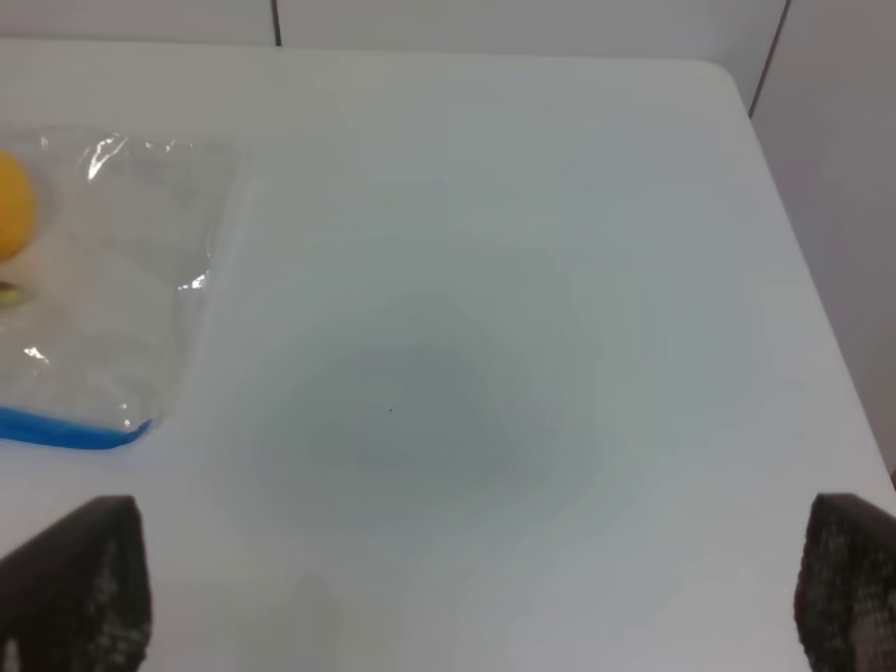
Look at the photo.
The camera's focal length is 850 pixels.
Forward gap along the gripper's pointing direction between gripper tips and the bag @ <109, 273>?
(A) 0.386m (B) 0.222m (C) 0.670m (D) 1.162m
A

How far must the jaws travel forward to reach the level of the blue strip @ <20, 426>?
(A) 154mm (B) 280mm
B

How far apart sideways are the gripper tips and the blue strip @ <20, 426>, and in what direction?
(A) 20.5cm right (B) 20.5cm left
B

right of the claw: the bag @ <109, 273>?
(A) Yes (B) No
B

